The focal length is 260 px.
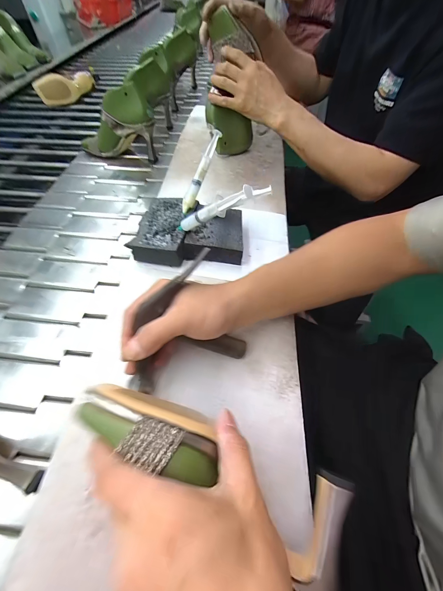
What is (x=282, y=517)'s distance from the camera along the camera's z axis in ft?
0.740

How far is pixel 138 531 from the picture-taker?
5.10 inches

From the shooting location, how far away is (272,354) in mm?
315

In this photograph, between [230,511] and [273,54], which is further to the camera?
[273,54]

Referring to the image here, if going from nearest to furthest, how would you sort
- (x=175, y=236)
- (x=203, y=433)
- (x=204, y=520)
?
(x=204, y=520)
(x=203, y=433)
(x=175, y=236)

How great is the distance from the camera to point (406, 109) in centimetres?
45.3

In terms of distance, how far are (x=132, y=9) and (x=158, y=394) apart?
2.823 meters

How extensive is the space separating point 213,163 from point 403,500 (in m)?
0.696

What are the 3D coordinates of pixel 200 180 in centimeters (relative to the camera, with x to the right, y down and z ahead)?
(-3.4, -18.6, 41.7)

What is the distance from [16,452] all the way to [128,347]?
21.3 cm

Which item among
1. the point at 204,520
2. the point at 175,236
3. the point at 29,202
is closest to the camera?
the point at 204,520

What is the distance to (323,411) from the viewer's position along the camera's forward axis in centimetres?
48.5

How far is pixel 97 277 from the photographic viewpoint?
46.2cm

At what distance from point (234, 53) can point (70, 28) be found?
1.825 metres

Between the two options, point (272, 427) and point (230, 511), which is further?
point (272, 427)

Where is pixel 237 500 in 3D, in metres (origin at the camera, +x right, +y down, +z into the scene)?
(0.009, 0.122, 0.154)

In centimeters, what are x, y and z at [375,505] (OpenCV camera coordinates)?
(23.7, 32.2, 39.7)

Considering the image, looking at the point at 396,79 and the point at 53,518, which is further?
the point at 396,79

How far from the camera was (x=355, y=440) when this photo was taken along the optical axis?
452 mm

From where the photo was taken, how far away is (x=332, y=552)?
0.180m

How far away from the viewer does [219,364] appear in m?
0.305

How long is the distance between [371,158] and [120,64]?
160.3 cm

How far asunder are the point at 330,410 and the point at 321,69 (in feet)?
3.079
